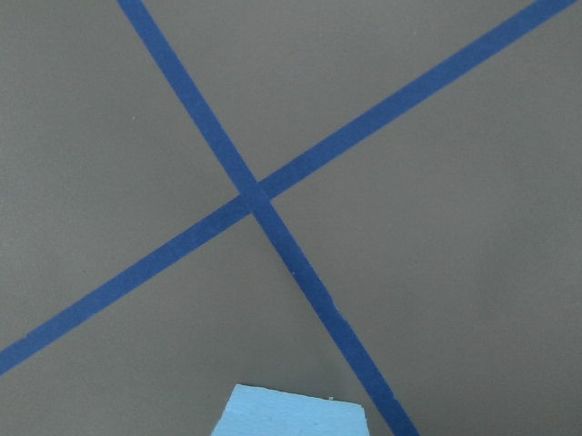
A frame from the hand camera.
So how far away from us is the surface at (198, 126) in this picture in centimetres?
Close to 20 cm.
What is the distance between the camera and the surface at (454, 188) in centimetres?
Depth: 19 cm.
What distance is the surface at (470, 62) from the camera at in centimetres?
19 cm from the camera.
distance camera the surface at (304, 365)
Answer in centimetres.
Somewhere near 20 cm.
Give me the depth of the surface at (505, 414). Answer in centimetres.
19 cm.
